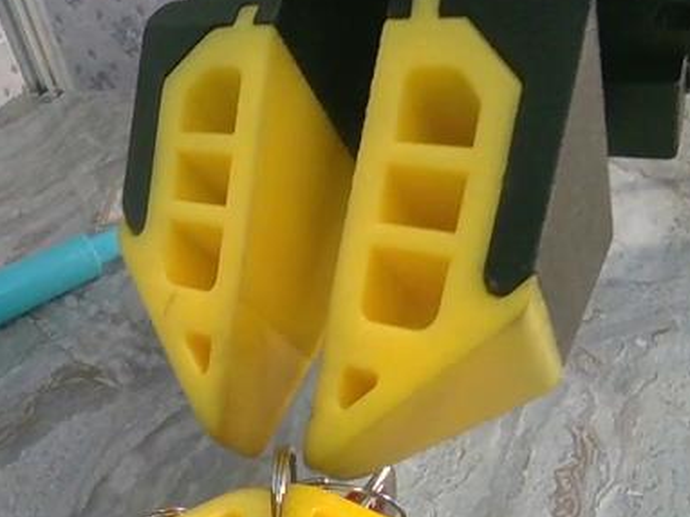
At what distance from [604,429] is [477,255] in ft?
0.914

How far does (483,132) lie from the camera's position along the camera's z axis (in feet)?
0.288

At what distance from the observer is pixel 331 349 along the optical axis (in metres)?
0.095

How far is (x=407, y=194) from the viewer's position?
0.096 metres

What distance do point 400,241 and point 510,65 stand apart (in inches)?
0.97

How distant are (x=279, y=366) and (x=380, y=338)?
0.095 feet

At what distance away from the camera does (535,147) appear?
8.5cm

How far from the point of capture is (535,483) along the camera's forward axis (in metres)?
0.315

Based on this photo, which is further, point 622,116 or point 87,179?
point 87,179

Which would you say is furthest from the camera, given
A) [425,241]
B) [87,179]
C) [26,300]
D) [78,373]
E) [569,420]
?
[87,179]

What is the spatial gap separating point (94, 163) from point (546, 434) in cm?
45.8

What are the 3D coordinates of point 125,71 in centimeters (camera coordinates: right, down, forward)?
(-26.9, -23.0, 84.6)

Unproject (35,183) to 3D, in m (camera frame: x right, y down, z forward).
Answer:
(-0.275, -0.067, 0.604)

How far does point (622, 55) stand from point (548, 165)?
53 mm

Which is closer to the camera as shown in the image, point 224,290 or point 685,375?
point 224,290

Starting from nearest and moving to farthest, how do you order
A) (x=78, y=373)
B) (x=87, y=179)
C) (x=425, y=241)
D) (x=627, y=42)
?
(x=425, y=241)
(x=627, y=42)
(x=78, y=373)
(x=87, y=179)

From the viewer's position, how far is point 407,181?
0.308 ft

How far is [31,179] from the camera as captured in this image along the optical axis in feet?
2.004

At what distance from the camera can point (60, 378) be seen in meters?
0.400

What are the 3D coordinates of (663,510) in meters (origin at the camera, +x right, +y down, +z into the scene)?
(0.128, 0.102, 0.300)

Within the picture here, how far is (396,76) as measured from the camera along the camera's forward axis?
0.306 ft

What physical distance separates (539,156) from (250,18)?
1.93 inches

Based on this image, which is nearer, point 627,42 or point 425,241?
point 425,241
